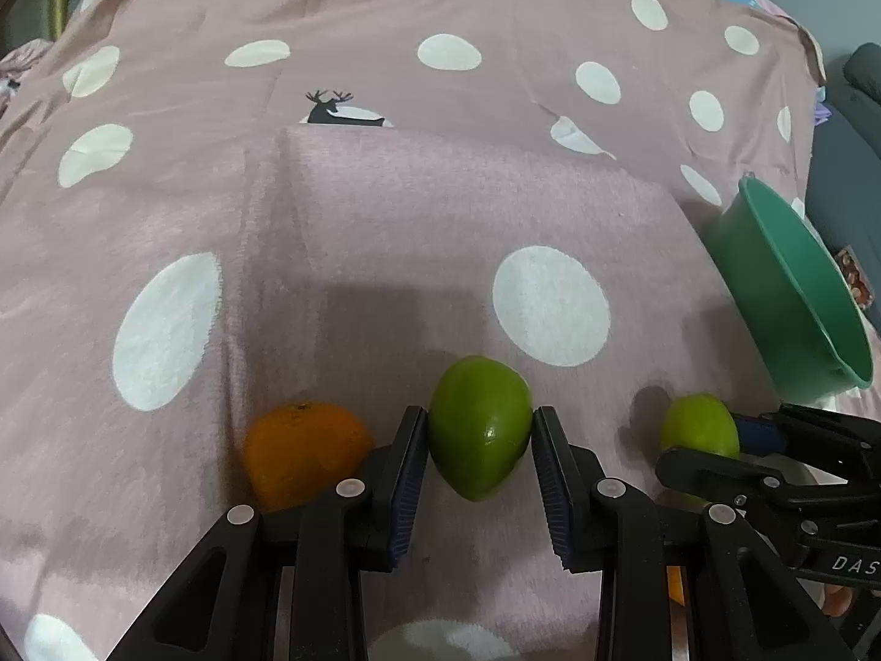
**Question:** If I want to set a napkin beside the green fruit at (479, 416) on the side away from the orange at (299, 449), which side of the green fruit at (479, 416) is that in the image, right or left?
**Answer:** right

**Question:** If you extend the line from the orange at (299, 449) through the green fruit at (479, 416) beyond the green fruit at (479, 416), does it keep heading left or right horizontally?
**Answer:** right

